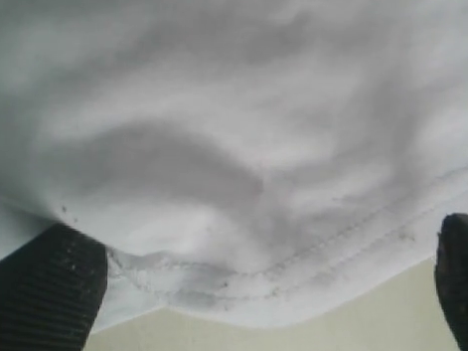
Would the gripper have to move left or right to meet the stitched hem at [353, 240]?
right
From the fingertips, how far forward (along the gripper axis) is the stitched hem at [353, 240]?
0.013 metres
